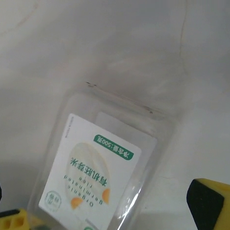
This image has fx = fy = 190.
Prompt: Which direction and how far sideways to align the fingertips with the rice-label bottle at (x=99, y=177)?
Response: 0.4 centimeters right.

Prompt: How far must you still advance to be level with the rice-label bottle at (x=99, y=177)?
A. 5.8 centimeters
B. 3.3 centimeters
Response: B. 3.3 centimeters

